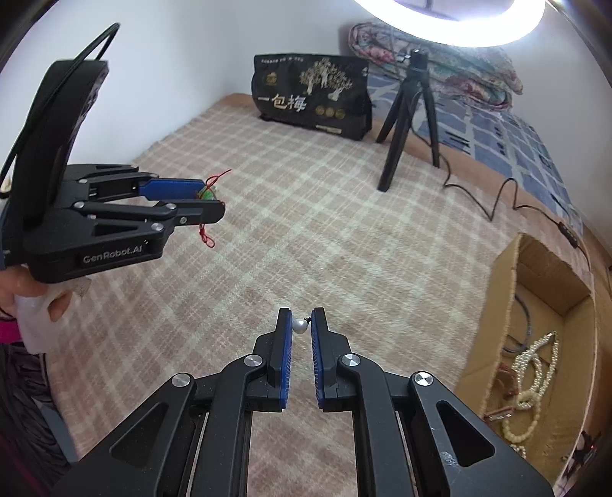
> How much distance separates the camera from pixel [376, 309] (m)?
0.201m.
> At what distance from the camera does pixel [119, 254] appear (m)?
0.090m.
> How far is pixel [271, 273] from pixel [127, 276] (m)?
0.187m.
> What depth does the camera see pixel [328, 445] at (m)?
0.136m.
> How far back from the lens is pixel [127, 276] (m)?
0.232m.
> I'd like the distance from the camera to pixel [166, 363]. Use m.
0.178m.
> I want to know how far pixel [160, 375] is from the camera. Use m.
0.170m.
